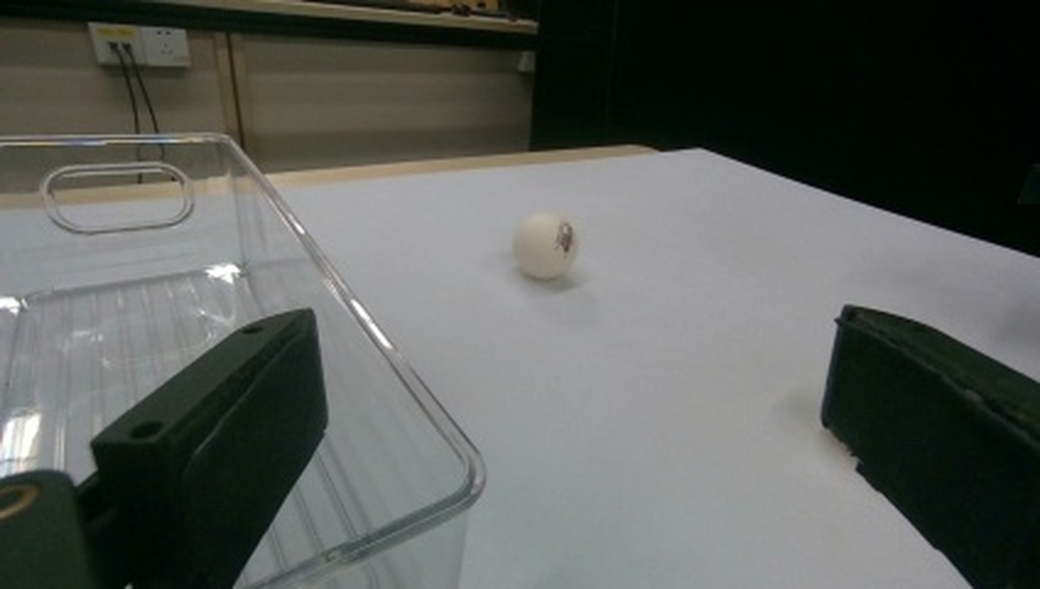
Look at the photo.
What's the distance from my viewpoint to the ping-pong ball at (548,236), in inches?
12.1 inches
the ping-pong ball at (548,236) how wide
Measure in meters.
0.037 meters
